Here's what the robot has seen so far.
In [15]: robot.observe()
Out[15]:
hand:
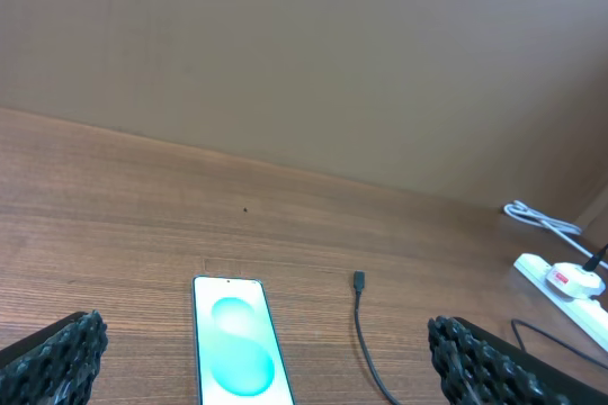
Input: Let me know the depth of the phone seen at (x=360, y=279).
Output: approximately 0.429 m
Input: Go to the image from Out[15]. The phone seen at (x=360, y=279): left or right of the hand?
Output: right
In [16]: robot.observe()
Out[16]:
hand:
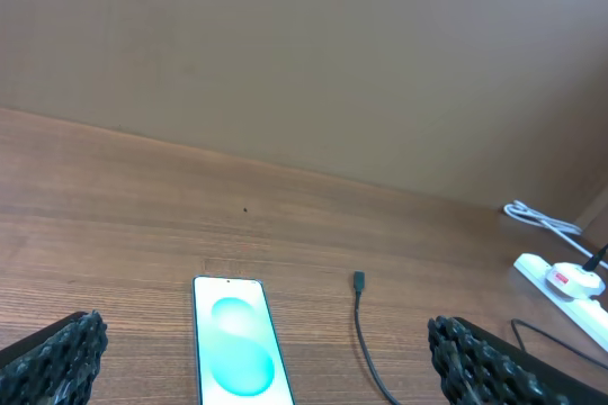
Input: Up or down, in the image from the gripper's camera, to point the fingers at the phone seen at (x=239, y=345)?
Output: down
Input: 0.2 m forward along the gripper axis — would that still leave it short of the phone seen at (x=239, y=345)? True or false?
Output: false
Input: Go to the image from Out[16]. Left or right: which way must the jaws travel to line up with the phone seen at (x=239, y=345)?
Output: left
